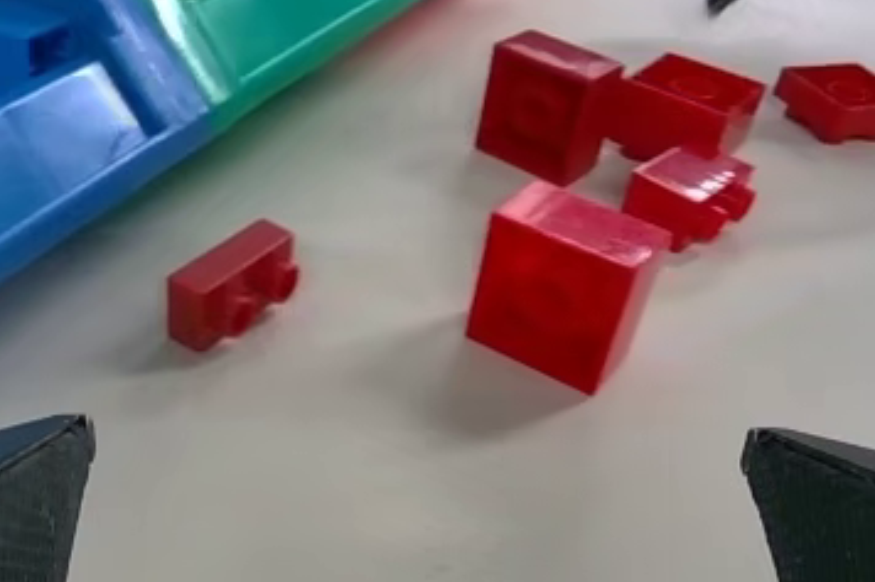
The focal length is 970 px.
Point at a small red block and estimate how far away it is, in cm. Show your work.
Pixel: (546, 89)
Edges: (528, 171), (563, 43)
Span in the image = √((563 − 528)² + (171 − 43)²) = 133 px
Actual span ≈ 3.6 cm
Depth = focal length × actual span / span in the image = 970 × 3.6 / 133 = 26.3 cm
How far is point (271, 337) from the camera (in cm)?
21.6
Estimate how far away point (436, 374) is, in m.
0.212
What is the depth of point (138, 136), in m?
0.205
